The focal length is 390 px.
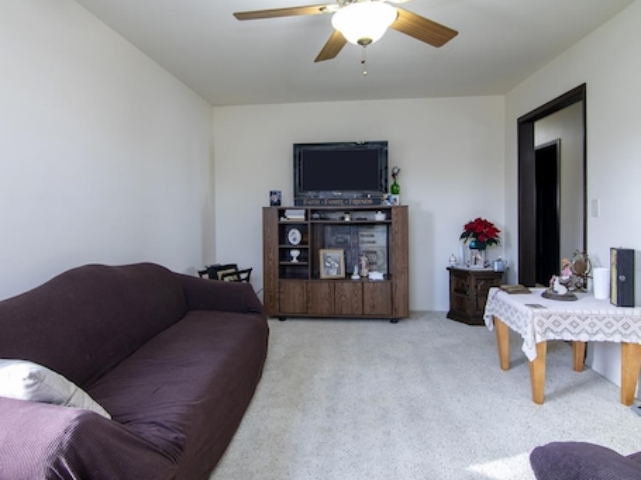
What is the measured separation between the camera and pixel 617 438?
2.12m

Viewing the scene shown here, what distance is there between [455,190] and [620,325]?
2413 millimetres

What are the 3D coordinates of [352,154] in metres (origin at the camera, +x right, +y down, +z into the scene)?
(0.36, -0.98, 4.33)

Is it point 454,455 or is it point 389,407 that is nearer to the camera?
point 454,455

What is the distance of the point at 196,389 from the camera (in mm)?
1719

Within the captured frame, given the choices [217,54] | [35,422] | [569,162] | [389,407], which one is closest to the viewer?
[35,422]

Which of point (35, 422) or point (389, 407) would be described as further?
point (389, 407)

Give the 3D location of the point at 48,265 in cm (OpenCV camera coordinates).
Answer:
(-152, 14, 211)

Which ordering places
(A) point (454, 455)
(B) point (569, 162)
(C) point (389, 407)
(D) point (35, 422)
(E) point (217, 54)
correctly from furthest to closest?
(B) point (569, 162)
(E) point (217, 54)
(C) point (389, 407)
(A) point (454, 455)
(D) point (35, 422)

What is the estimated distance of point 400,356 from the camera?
327 cm

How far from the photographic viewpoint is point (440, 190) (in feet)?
14.9

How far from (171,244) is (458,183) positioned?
322 cm

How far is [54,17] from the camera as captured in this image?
2.07 m

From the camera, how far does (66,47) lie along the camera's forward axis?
2.18m

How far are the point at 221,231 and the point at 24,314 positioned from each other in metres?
3.16

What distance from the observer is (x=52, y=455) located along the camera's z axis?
0.95 metres

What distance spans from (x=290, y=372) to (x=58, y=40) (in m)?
2.63

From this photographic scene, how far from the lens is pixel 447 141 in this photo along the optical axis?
4493mm

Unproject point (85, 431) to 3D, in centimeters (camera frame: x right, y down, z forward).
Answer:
(-61, 49, 101)

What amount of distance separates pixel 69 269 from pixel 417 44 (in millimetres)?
2861

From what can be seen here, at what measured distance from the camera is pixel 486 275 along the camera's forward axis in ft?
13.4

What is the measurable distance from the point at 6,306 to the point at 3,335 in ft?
0.55

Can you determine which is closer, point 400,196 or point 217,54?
point 217,54
